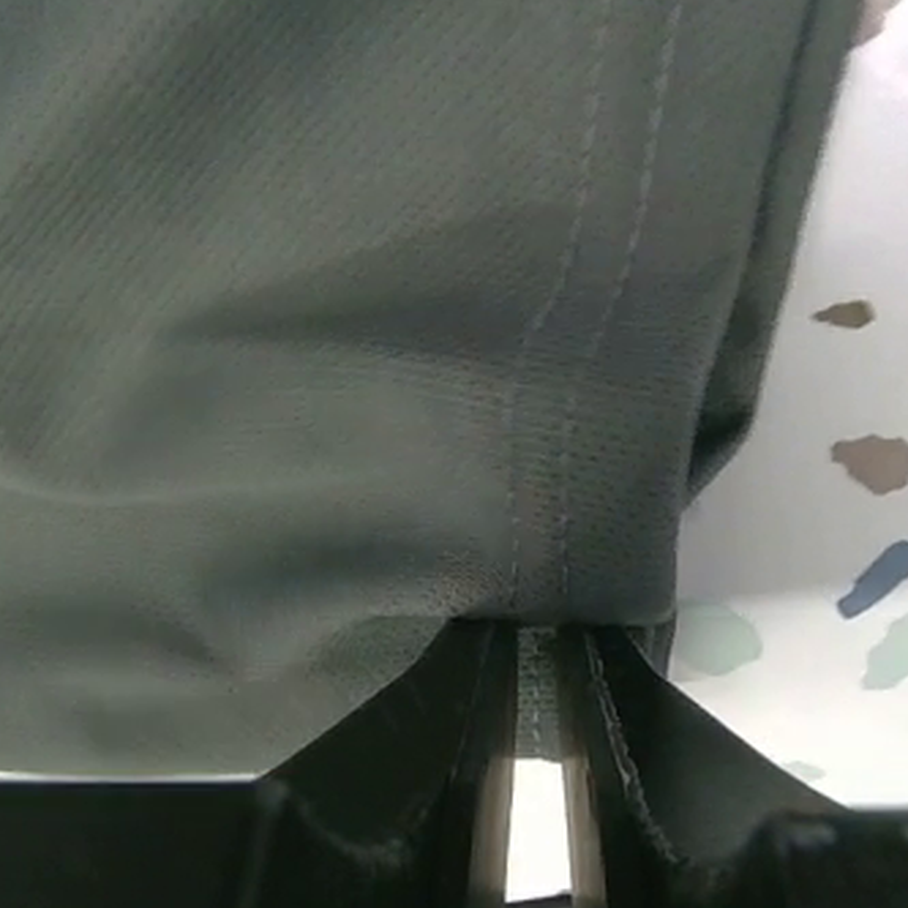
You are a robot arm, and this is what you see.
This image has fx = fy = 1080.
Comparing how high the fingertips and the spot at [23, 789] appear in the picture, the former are higher.
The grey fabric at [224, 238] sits 6.4 cm from the gripper's fingertips.
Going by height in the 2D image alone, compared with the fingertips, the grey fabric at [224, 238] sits higher.
